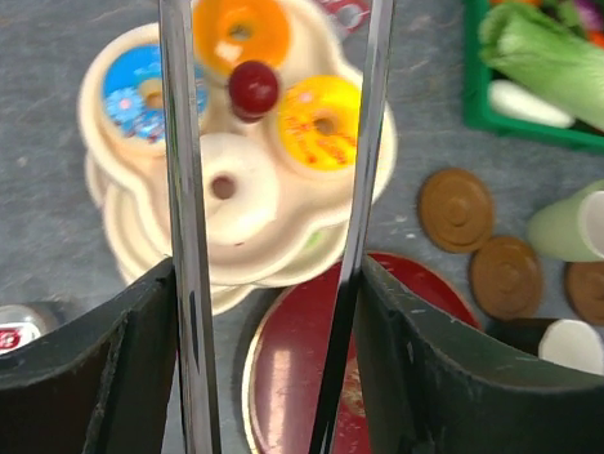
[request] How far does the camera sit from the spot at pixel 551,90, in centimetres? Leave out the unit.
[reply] 62.4
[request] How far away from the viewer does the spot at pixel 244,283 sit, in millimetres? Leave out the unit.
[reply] 311
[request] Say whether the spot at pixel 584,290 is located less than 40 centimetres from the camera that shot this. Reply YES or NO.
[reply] NO.
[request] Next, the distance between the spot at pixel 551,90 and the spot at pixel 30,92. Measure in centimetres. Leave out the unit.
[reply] 60.7
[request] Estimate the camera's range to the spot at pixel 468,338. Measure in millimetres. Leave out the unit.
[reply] 89
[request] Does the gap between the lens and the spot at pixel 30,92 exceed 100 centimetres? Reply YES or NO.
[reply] NO.
